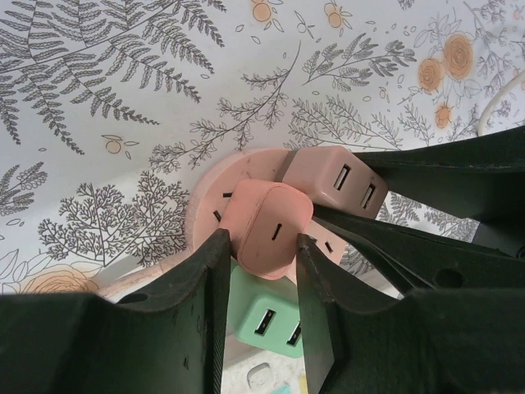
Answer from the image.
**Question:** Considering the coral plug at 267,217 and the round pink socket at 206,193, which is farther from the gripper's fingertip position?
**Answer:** The round pink socket

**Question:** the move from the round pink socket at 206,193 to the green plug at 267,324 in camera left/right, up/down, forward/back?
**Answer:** Right by 3.2 cm / down by 5.9 cm / back by 2.9 cm

